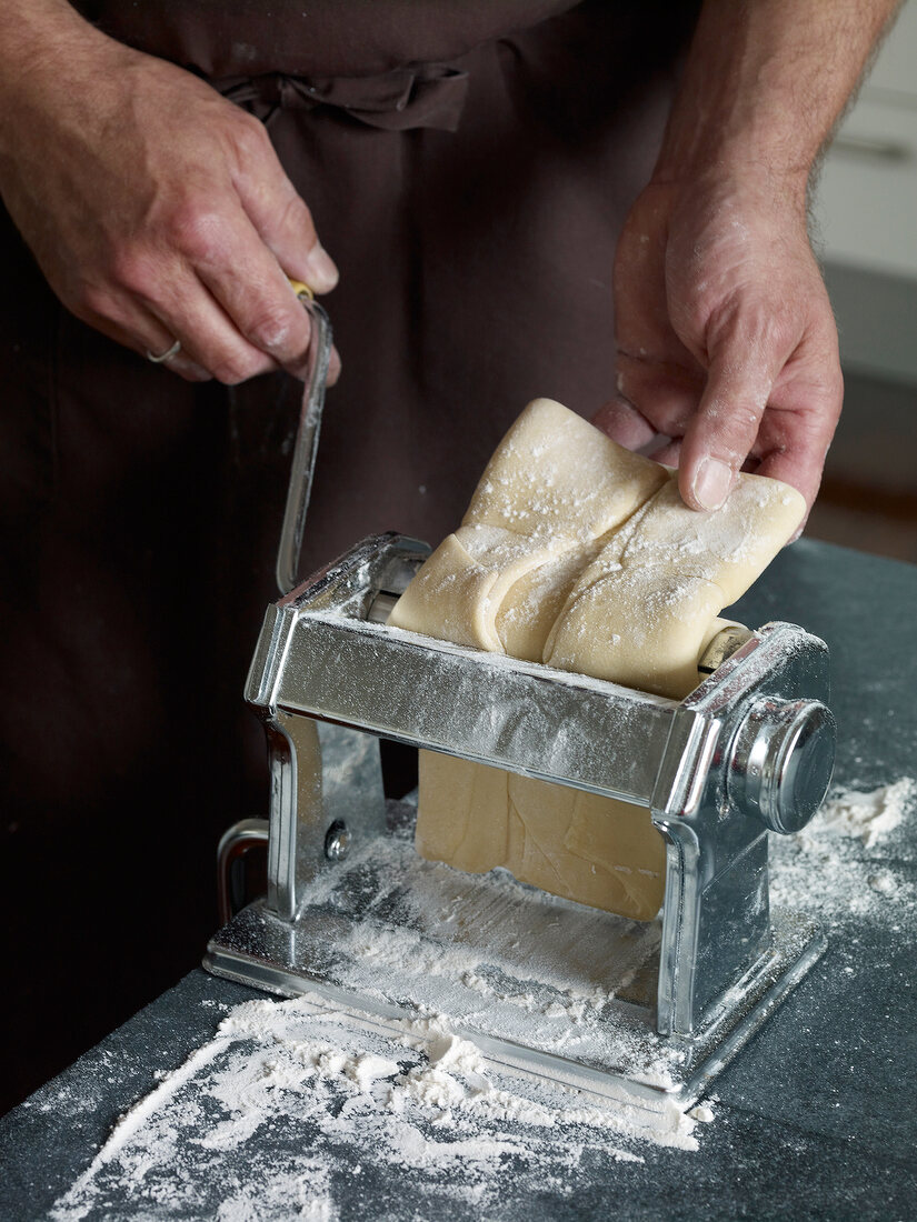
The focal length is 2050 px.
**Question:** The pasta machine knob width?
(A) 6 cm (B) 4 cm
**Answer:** (B)

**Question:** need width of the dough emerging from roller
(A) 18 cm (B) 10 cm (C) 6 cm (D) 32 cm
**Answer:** (B)

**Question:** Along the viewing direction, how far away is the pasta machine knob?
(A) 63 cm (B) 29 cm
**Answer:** (A)

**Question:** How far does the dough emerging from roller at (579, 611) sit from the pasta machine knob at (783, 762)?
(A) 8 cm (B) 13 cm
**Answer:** (A)

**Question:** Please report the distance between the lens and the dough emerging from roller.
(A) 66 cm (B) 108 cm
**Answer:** (A)

